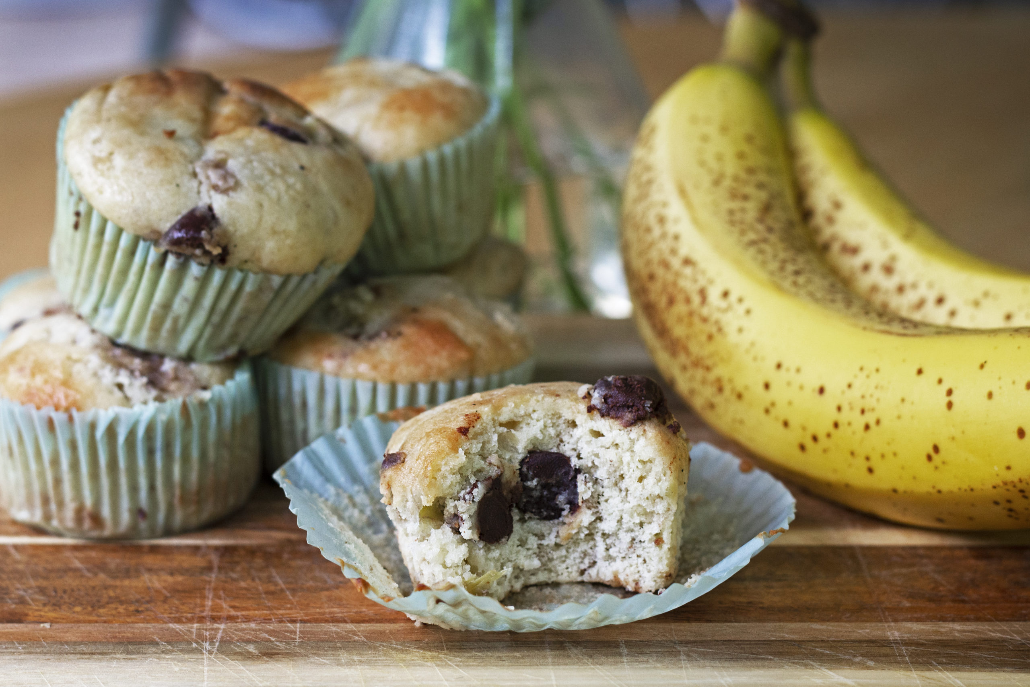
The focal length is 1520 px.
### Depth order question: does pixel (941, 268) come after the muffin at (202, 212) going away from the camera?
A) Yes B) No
A

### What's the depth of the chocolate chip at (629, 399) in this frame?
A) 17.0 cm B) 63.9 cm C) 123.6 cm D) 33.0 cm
D

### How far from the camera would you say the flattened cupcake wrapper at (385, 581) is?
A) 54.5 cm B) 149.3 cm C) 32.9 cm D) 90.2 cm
C

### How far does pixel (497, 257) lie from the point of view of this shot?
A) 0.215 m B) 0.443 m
B

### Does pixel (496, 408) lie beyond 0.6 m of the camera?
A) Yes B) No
B

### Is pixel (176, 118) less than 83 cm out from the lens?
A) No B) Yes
B

